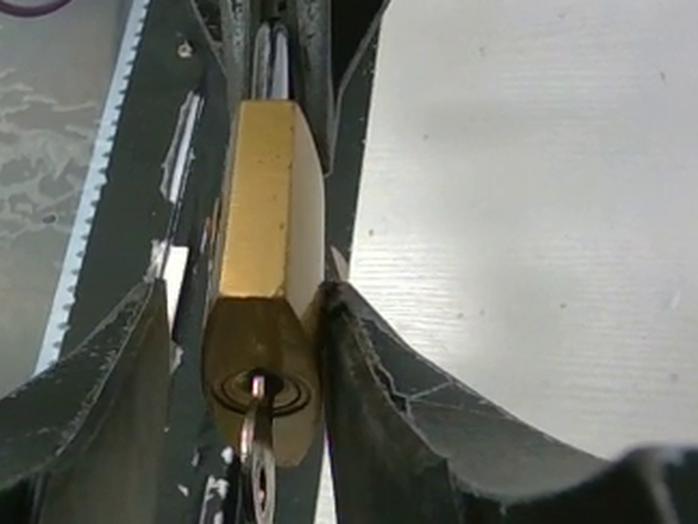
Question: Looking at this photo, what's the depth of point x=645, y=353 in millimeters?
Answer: 386

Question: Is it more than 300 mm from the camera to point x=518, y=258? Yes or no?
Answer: yes

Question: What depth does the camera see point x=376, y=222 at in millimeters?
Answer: 442

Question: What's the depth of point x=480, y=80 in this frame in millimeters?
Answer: 454

